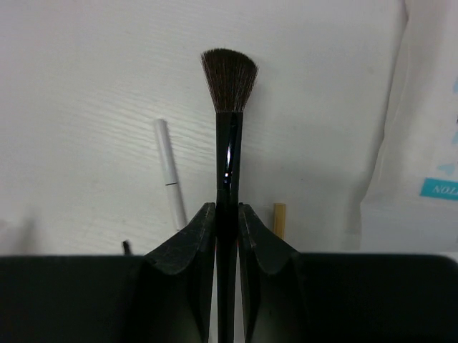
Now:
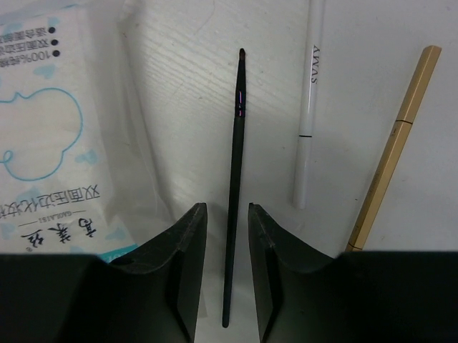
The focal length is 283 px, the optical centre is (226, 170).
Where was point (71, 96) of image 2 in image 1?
out of view
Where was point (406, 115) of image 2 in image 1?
hidden
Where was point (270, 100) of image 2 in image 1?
hidden
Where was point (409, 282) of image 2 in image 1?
on the gripper
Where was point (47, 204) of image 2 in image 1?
out of view
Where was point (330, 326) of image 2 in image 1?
on the gripper
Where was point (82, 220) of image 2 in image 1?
out of view
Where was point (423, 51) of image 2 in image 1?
[273, 206]
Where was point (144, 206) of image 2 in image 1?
out of view
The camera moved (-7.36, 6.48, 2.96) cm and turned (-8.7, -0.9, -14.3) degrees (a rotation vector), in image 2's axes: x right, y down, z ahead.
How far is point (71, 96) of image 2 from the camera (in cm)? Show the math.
Same point in image 1: out of view, so can't triangulate
Depth by eye ≈ 11.7 cm
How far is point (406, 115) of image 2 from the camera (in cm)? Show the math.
Same point in image 1: hidden, so can't triangulate
Depth by eye ≈ 14.7 cm
